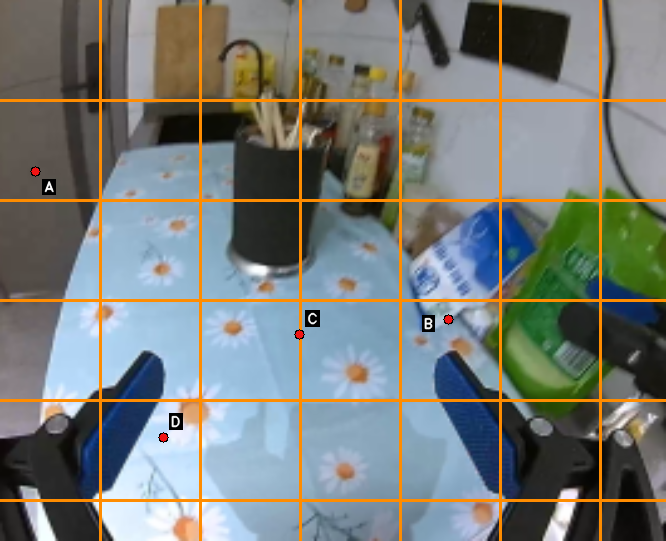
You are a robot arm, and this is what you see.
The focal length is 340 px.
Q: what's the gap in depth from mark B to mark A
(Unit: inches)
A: Mark A is 21.7 inches farther back.
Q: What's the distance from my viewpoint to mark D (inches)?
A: About 8.8 inches.
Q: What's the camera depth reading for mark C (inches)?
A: The depth is 13.6 inches.
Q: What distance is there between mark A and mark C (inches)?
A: They're about 55.0 inches apart.
